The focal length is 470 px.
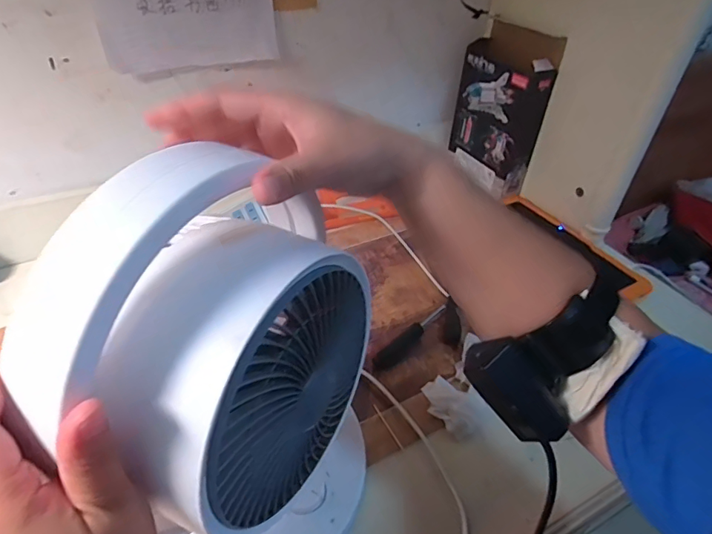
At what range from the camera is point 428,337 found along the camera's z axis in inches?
22.17

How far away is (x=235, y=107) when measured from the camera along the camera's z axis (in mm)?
260

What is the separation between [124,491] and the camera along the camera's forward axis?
7.87 inches

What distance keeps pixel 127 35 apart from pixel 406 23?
0.400 meters

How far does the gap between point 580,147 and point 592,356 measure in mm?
491

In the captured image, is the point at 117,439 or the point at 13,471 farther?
the point at 117,439

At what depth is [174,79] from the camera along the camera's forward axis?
60.2cm

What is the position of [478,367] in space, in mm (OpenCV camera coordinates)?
(74, 61, 281)

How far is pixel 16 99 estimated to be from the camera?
1.783 feet

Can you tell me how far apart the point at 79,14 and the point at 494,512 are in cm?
66.8

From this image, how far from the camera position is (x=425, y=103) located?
81.9 centimetres

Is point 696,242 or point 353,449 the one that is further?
point 696,242

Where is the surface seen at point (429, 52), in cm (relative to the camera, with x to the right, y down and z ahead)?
(12.0, -35.3, 76.5)

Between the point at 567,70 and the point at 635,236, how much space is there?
0.813 metres

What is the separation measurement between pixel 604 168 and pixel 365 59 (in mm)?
387

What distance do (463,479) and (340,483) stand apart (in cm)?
12.8

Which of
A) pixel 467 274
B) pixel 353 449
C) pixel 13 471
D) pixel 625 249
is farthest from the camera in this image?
pixel 625 249

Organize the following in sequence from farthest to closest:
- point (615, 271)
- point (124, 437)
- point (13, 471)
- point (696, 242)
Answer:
point (696, 242), point (615, 271), point (124, 437), point (13, 471)

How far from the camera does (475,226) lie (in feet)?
0.929

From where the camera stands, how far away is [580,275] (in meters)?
0.295

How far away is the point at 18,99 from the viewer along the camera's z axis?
54.5cm

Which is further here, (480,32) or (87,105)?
(480,32)

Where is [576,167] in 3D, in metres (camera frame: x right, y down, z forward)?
(0.334, -0.151, 0.703)
